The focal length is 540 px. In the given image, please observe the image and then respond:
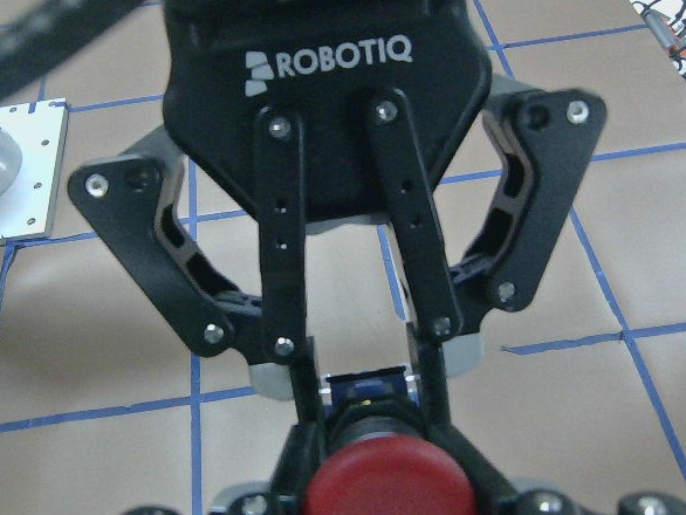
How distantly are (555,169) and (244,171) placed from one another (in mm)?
82

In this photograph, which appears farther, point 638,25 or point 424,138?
point 638,25

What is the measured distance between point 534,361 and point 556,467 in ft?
0.358

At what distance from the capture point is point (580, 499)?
20.44 inches

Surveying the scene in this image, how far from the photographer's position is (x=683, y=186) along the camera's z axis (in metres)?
0.694

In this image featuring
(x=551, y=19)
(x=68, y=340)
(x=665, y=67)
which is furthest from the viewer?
(x=551, y=19)

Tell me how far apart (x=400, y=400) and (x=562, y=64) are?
31.33 inches

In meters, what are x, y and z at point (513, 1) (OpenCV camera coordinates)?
(0.278, -0.419, 0.896)

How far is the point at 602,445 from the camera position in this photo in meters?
0.542

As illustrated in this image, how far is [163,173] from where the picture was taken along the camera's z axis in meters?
0.141

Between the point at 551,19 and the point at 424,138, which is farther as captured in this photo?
the point at 551,19

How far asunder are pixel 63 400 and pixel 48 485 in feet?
0.287

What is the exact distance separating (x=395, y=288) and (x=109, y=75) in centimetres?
58.7

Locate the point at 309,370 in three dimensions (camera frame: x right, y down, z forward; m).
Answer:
(-0.010, 0.033, 0.159)

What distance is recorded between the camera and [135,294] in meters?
0.657

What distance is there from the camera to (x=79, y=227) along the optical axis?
712 mm

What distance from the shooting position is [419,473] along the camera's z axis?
0.117 metres

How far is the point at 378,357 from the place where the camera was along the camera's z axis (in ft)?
1.970

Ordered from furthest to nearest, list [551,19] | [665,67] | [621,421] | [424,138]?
[551,19] → [665,67] → [621,421] → [424,138]

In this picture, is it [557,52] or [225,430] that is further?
[557,52]

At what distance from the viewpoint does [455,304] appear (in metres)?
0.151

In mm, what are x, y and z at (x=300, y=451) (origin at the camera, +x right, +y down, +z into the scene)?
(-11, 50, 139)

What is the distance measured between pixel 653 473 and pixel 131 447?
522 millimetres
